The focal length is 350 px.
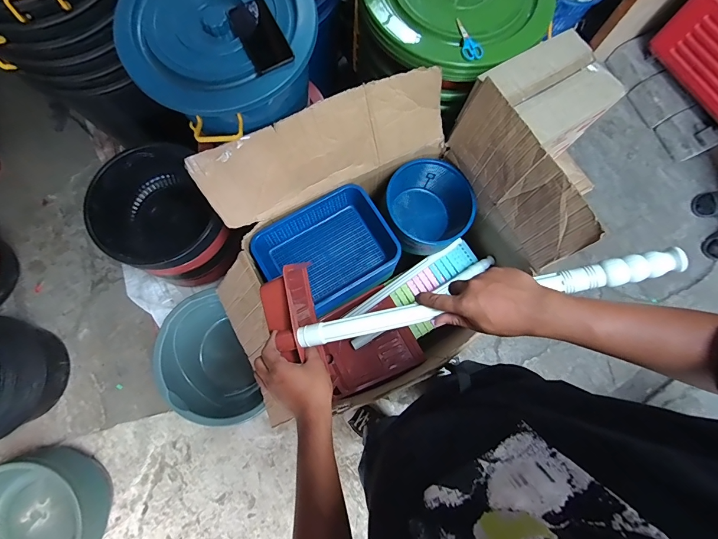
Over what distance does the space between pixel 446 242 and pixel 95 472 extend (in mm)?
1346

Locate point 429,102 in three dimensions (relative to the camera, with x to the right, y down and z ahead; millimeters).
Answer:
(182, -429, 893)

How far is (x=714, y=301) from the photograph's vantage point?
144.1 cm

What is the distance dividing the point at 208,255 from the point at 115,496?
91.0cm

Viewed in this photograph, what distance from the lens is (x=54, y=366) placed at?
1.21 meters

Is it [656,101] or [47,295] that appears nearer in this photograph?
[47,295]

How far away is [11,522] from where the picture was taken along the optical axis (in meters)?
1.07

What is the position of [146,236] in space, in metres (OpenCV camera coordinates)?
(-0.700, -0.110, 1.142)

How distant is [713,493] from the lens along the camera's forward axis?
0.693 ft

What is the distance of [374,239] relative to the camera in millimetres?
1018

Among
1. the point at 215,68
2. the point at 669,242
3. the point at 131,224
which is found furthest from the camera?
the point at 669,242

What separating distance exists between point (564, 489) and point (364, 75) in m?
1.13

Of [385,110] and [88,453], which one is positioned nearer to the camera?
[385,110]

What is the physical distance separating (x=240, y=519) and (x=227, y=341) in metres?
0.64

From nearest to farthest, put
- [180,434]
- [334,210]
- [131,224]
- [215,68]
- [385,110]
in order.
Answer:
[215,68] < [385,110] < [334,210] < [131,224] < [180,434]

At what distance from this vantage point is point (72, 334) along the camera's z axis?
4.301 ft

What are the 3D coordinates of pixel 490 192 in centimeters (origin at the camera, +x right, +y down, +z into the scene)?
(34.8, -20.3, 92.1)

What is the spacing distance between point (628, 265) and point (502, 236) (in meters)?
0.59

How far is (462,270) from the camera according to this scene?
111.3 centimetres

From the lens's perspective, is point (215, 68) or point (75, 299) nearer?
point (215, 68)

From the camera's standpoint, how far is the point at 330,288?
966mm

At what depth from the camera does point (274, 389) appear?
484mm

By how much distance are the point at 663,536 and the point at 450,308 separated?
0.27m
